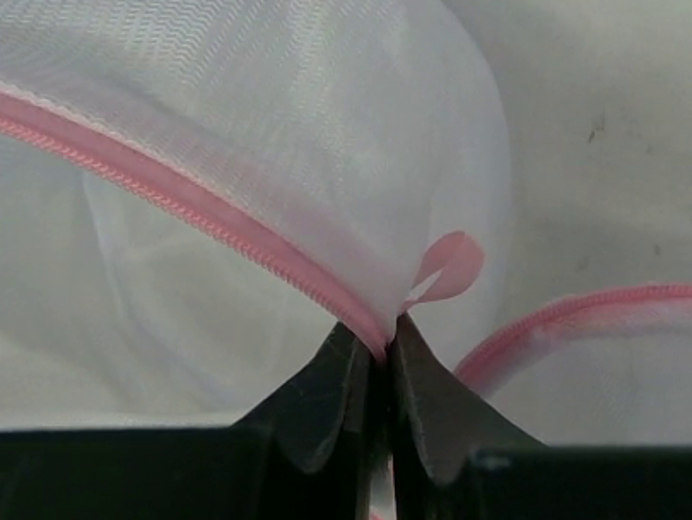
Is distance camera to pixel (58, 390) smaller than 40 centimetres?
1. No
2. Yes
2
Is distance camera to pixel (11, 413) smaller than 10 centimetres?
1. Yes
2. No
2
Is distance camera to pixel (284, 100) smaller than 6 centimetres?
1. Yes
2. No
2
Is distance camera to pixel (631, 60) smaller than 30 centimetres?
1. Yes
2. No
1
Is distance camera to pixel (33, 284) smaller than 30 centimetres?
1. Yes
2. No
1
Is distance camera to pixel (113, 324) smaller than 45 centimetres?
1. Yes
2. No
1
